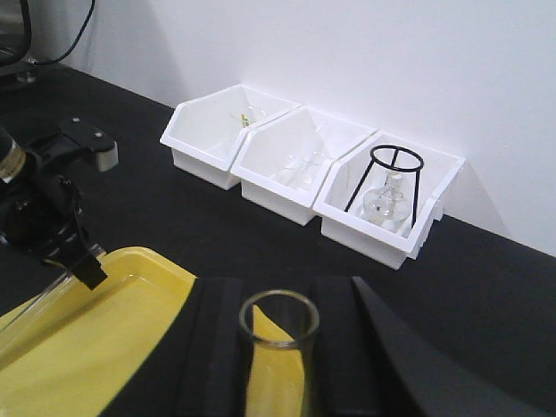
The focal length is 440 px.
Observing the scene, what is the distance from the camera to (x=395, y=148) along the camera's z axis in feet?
2.314

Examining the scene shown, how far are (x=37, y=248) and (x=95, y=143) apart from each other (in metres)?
0.102

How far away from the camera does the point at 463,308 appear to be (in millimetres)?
598

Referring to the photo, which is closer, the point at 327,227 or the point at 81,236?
the point at 81,236

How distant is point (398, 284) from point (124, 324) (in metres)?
0.362

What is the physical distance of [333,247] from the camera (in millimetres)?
674

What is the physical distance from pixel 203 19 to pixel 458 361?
0.775m

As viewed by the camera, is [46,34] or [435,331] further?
[46,34]

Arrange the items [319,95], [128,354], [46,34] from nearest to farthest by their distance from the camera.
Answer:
[128,354] → [319,95] → [46,34]

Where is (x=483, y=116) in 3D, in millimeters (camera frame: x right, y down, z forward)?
(323, -145, 696)

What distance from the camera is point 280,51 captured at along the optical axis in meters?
0.840

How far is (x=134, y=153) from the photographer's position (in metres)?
0.851

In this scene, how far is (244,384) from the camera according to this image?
8.5 cm

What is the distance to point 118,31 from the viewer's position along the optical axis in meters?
1.049

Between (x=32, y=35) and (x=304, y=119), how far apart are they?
760mm

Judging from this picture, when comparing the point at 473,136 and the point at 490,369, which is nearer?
the point at 490,369

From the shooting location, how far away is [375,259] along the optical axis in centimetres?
66.0

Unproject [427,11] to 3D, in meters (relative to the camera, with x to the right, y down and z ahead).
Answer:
(0.231, -0.304, 0.675)

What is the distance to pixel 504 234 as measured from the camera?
756mm

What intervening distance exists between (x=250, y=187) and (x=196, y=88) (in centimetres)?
38.0

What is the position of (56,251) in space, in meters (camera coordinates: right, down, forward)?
(-0.193, 0.037, 0.389)

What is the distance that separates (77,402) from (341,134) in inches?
23.72

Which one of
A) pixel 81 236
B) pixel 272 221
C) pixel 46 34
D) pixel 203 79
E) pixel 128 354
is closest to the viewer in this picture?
pixel 81 236
